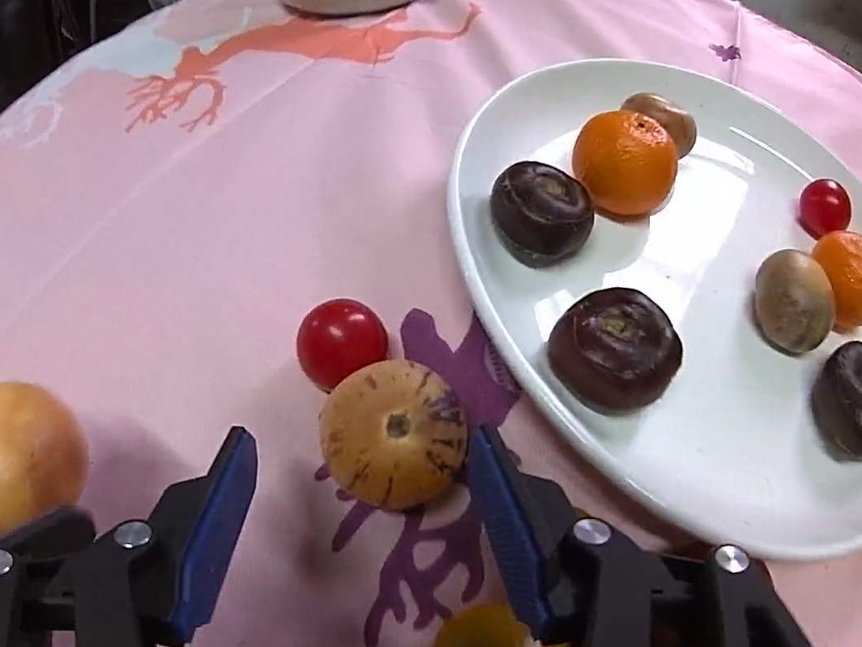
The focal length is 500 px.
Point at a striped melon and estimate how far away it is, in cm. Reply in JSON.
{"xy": [394, 447], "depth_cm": 12.4}
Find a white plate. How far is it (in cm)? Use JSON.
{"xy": [680, 503], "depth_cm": 9.9}
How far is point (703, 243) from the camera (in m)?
0.181
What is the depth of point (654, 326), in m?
0.134
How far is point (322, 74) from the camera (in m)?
0.280
